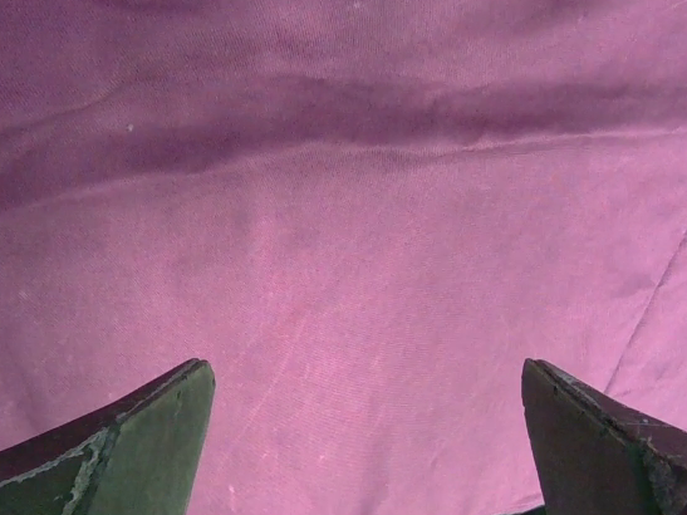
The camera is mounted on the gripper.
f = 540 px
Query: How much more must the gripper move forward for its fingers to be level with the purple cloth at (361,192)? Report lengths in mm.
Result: 72 millimetres in the pointing direction.
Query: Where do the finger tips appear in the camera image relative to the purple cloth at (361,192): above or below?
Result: The finger tips appear below the purple cloth at (361,192) in the camera image.
